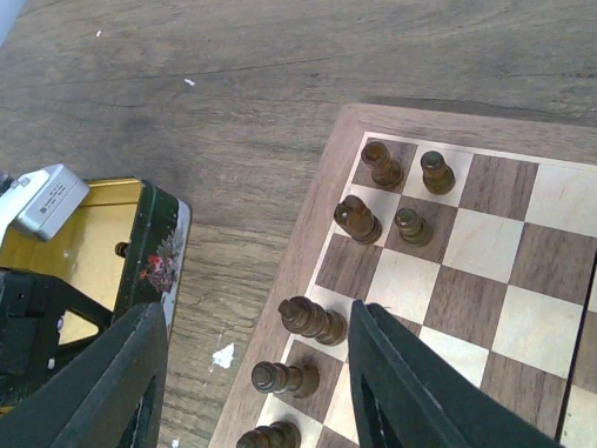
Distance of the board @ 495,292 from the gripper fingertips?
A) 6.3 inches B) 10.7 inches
A)
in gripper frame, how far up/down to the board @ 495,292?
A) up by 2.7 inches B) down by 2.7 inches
B)
